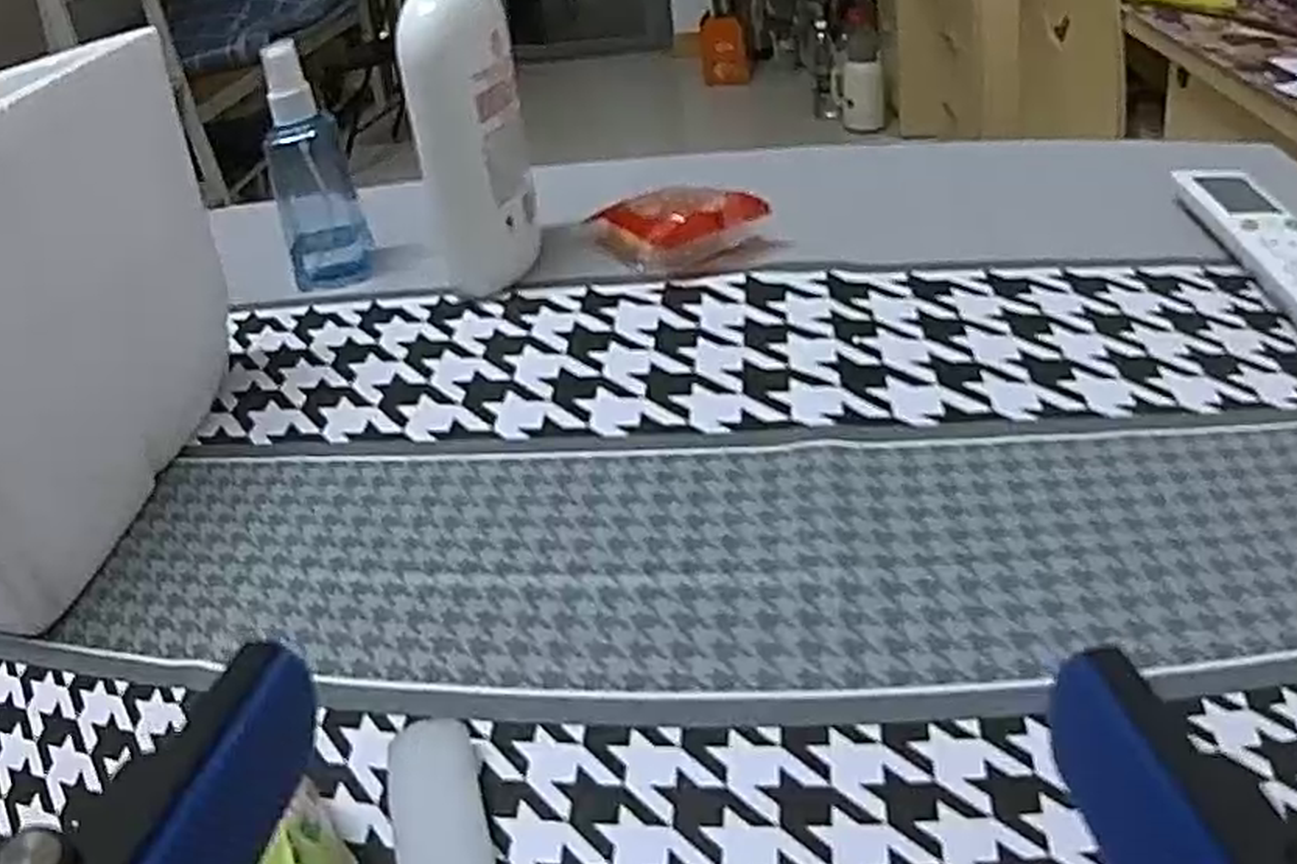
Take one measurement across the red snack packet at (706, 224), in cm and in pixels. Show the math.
True span: about 8.7 cm
Opposite edges: (596, 241), (771, 214)
Span in pixels = sqrt((771 - 596)^2 + (241 - 214)^2) = 177 px
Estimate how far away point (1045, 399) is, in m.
0.325
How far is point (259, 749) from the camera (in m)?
0.093
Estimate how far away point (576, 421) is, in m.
0.345
